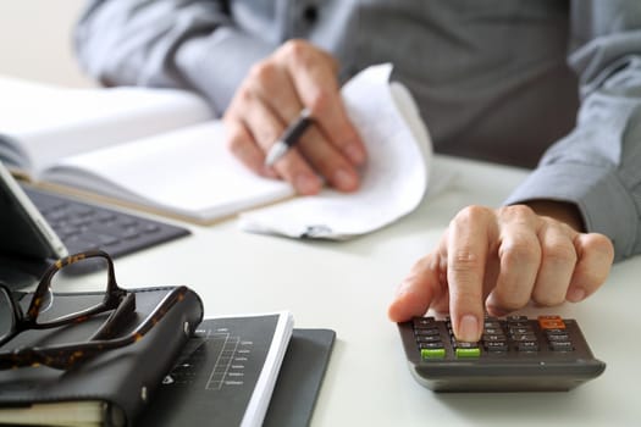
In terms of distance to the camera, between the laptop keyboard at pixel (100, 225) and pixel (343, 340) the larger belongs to the laptop keyboard at pixel (100, 225).
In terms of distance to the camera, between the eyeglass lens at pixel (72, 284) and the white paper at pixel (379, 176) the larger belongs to the white paper.
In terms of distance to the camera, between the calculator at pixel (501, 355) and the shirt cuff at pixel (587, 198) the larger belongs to the shirt cuff.
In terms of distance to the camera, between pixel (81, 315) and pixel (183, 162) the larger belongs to pixel (183, 162).
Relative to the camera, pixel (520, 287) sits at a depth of 0.635 meters.
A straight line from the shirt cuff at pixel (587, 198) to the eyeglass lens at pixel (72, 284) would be 0.317 meters long.
